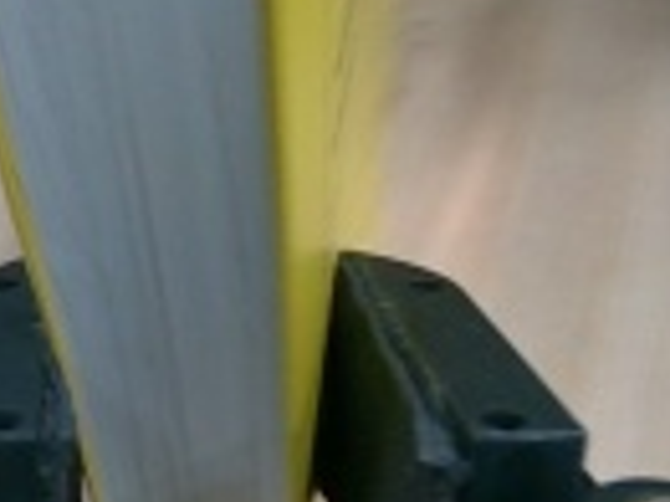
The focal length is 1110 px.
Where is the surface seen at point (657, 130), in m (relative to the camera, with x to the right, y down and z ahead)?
(0.086, -0.031, 0.329)

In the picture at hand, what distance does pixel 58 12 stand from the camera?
0.07 m

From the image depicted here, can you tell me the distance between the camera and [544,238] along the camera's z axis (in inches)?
11.25

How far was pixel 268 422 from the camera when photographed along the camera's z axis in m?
0.08

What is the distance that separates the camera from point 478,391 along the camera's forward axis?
8.3 cm

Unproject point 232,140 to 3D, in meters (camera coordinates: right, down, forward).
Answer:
(-0.006, -0.007, 0.069)

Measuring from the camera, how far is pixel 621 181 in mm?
309

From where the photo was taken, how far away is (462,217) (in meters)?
0.29

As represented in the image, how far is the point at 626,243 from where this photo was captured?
0.947 feet

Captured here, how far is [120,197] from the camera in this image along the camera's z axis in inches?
2.80

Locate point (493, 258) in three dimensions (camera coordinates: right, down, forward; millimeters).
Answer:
(36, 3, 277)

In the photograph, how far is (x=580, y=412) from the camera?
0.792ft

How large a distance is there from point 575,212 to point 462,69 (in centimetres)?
6.9
